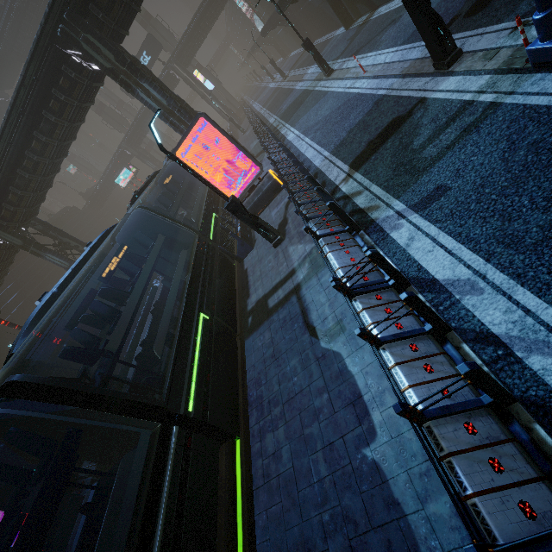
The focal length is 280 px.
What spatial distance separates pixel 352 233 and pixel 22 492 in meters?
8.47

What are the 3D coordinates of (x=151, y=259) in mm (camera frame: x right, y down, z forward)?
(-4159, -561, 9211)

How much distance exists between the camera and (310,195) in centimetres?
980

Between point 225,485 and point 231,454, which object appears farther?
point 231,454

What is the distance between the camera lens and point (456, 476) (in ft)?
9.50

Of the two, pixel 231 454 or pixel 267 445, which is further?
pixel 231 454

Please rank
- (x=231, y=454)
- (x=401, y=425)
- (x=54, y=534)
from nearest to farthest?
(x=401, y=425), (x=231, y=454), (x=54, y=534)

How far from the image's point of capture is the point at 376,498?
398cm

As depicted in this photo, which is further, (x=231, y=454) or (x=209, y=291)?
(x=209, y=291)

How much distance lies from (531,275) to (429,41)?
25.7 feet

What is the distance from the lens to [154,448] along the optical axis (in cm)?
505

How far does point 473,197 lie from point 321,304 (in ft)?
12.8

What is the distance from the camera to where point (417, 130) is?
7770 mm

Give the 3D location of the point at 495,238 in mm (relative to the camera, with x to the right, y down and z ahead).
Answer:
(3663, -626, 4605)

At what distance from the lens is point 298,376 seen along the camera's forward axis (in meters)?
6.37

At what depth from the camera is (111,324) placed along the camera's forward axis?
7.16 m

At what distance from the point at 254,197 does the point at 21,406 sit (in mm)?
11355

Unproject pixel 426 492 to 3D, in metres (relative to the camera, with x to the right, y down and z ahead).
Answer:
(1.96, 2.82, 3.60)

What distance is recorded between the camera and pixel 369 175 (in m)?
8.45

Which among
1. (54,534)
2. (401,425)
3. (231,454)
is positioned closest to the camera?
(401,425)

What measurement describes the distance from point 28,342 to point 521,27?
38227 millimetres

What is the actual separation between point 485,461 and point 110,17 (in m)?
20.9

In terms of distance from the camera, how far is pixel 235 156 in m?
18.1
